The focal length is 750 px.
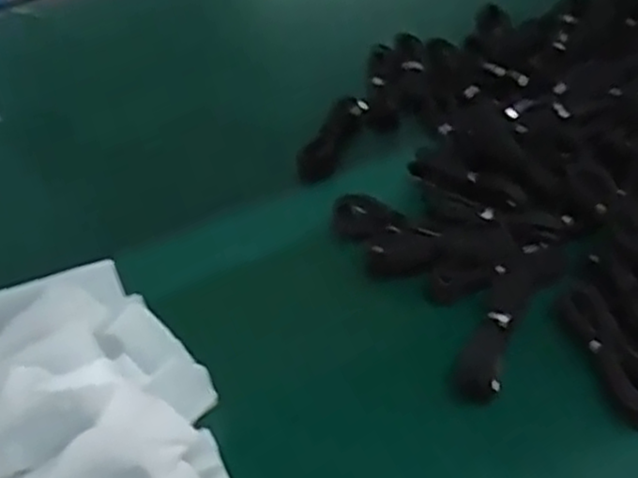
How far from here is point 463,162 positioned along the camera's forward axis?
2.197 feet

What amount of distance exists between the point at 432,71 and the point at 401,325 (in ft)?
1.134

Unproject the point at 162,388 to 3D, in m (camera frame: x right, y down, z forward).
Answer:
(-0.106, 0.101, 0.508)

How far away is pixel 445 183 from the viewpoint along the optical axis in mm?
645

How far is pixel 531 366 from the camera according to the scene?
51.7cm

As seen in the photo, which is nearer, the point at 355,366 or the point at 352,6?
the point at 355,366

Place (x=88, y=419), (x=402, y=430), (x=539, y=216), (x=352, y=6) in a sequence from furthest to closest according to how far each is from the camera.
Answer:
(x=352, y=6)
(x=539, y=216)
(x=402, y=430)
(x=88, y=419)

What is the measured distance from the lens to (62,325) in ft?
1.733

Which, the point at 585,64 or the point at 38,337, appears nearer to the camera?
the point at 38,337

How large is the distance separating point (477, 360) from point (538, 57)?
1.224 feet

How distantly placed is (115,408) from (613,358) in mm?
334

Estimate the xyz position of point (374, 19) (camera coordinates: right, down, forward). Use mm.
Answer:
(152, -599, 2080)

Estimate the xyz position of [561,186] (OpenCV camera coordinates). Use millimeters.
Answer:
(200, -44, 622)

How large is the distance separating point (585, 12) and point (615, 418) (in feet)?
1.520

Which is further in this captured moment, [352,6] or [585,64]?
[352,6]

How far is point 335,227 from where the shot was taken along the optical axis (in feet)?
2.161

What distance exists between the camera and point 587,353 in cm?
52.5

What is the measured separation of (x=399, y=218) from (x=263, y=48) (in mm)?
1806

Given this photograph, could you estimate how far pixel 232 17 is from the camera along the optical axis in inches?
90.37

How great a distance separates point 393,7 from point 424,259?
156.7 centimetres

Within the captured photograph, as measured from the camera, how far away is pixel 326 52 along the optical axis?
7.406ft

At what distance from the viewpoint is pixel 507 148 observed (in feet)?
2.147

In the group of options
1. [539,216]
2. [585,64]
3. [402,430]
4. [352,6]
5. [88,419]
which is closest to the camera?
[88,419]
